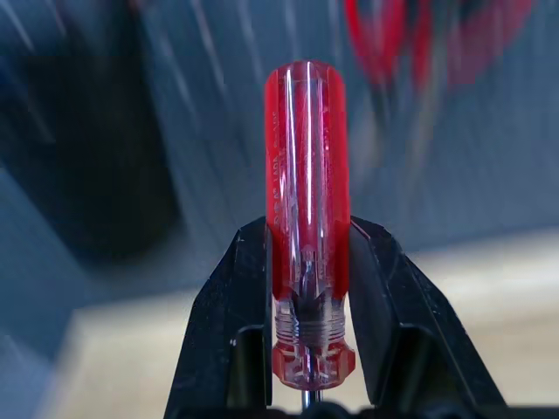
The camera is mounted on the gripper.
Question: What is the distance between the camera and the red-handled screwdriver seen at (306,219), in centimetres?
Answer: 9.2 cm

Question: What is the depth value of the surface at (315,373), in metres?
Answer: 0.092 m

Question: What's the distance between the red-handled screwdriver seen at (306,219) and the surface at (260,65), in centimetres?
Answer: 17.1 cm

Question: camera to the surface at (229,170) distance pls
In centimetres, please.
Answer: 28.4 cm

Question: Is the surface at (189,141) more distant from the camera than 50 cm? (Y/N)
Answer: N

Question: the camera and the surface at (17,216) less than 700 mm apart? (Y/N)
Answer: Y

